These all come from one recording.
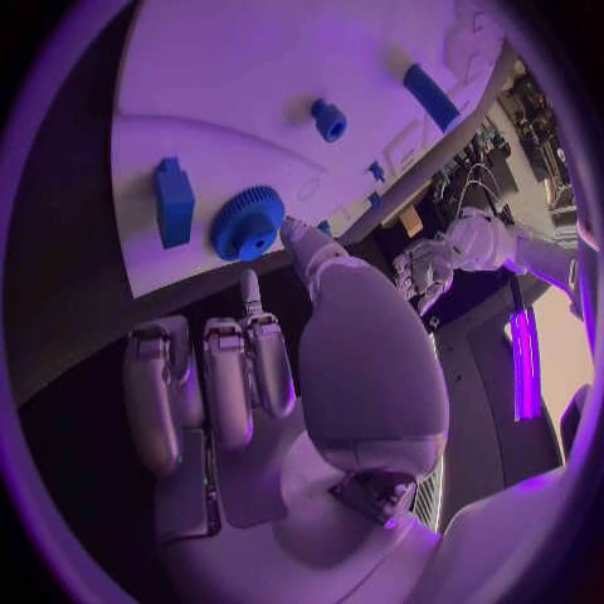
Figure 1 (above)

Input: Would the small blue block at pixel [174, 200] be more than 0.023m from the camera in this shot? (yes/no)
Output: Yes.
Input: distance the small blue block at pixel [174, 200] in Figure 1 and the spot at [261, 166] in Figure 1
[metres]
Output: 0.062m.
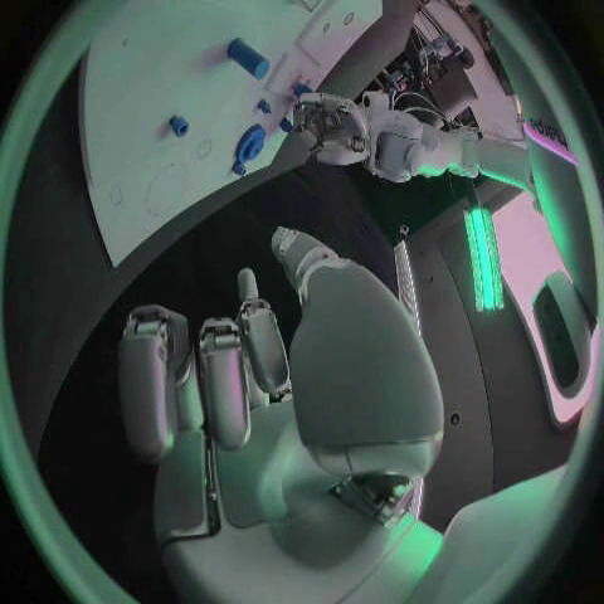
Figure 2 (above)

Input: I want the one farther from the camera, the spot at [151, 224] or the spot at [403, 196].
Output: The spot at [403, 196].
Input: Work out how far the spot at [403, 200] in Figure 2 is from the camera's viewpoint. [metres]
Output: 2.119m.
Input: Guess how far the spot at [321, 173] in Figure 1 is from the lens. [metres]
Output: 0.138m.
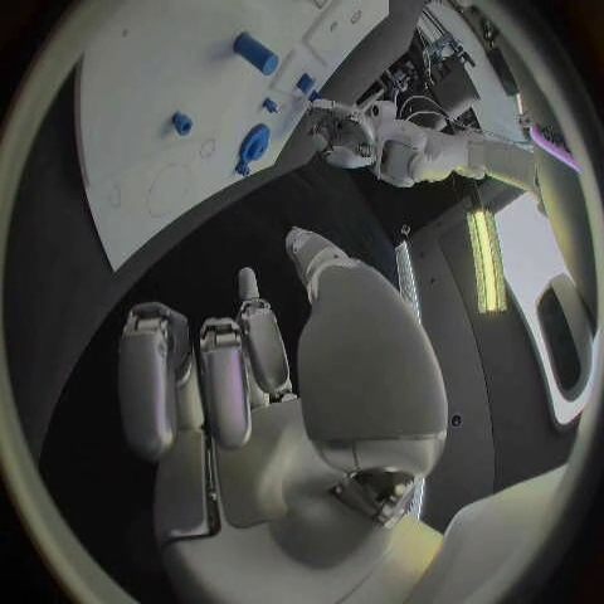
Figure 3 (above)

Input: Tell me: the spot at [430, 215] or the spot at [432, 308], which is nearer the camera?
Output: The spot at [432, 308].
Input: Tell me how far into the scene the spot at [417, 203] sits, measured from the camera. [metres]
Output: 2.037m.
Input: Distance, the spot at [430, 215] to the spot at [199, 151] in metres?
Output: 3.016m.
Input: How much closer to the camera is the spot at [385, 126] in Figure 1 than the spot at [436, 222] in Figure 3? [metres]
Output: 1.828m.
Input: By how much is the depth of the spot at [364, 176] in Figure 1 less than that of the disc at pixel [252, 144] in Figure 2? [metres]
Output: 0.042m.
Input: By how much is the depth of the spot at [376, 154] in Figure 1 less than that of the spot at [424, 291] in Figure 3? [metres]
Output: 1.495m.
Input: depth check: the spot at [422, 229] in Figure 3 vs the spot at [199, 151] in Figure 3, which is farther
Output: The spot at [422, 229] in Figure 3.
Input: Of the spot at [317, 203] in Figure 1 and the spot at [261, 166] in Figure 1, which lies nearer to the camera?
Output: The spot at [261, 166] in Figure 1.
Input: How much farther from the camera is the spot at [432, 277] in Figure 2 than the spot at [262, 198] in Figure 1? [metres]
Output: 1.511m.
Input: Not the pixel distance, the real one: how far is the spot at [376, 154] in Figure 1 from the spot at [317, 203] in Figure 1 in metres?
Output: 0.087m.
